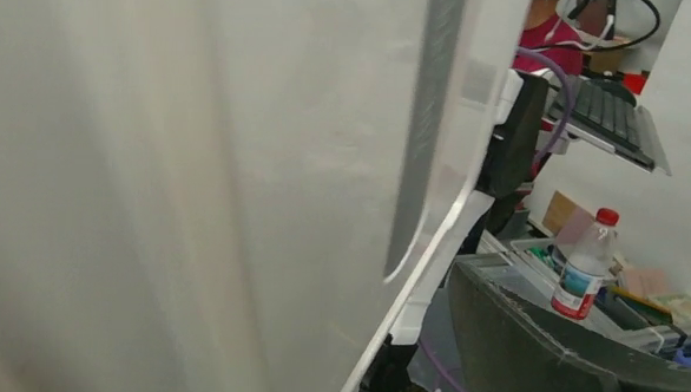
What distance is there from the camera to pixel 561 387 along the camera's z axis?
0.228ft

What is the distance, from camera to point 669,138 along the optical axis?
2.38 m

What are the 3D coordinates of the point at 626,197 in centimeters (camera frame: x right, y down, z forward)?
(139.5, 0.9, 255.3)

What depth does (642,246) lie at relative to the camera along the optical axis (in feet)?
8.02

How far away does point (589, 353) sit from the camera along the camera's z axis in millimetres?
79

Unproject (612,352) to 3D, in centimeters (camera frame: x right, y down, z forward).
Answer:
(4.2, 2.5, 8.0)

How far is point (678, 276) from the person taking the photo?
2271mm

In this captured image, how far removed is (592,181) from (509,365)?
2973mm

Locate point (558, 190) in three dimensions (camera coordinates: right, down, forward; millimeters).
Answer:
(1231, -30, 2980)

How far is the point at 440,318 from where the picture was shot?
900 mm

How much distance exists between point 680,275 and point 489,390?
262.6 centimetres

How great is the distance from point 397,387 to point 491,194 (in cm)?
26.7

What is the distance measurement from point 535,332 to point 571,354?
11mm

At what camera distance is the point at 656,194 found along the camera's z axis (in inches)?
95.05

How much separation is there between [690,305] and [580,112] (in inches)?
77.11

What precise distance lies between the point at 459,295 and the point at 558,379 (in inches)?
2.32

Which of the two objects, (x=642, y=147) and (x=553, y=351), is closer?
(x=553, y=351)

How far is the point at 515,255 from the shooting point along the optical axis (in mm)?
1159

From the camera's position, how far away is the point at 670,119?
2.38m
